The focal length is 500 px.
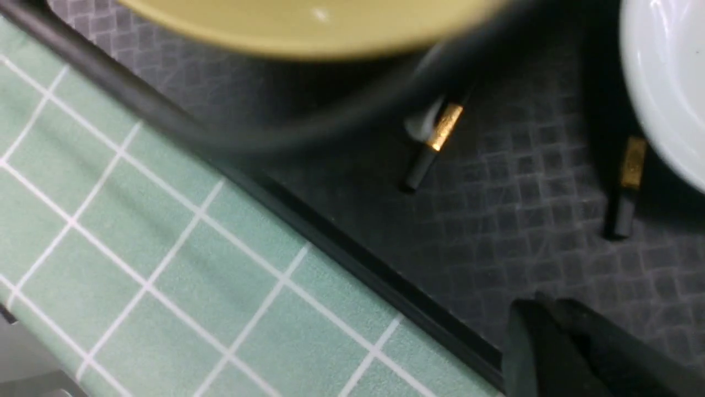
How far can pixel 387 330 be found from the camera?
0.202m

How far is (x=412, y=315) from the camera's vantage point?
0.194m

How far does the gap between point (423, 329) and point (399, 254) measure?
0.031 m

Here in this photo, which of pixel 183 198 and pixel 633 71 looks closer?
pixel 633 71

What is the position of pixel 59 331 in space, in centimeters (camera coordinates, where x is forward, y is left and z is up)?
(22.2, 13.4, -5.5)

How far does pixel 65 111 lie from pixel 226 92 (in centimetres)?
8.0

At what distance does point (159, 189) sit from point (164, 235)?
0.021 m

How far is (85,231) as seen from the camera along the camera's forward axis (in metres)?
0.227

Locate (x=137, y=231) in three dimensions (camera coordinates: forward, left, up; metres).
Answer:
(0.223, 0.100, -0.011)

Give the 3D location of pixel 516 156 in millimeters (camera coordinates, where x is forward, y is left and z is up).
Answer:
(202, -62, 20)

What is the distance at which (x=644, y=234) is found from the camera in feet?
0.625

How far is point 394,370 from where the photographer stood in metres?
0.200

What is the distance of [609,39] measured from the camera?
20.3cm

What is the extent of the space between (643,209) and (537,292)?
0.051 metres

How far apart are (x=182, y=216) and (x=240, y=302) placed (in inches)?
1.85

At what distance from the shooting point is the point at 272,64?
0.224 metres

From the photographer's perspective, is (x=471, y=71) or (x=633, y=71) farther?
(x=471, y=71)

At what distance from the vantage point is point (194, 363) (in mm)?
211

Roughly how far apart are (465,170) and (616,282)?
0.231 feet

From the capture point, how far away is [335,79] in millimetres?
218
